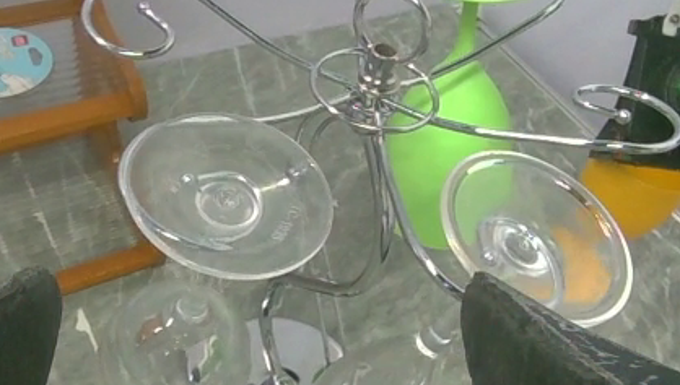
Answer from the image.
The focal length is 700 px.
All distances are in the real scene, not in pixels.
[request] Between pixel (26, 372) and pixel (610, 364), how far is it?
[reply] 0.099 m
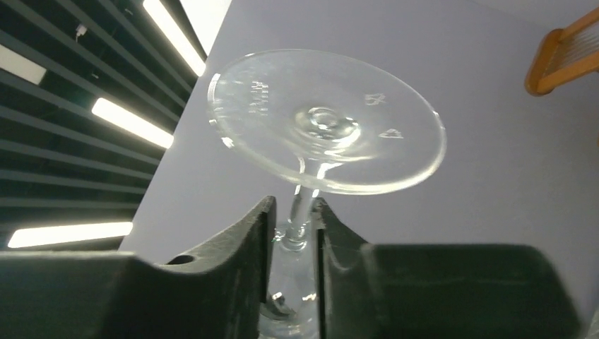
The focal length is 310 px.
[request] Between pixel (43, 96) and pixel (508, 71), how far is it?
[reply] 2.082 m
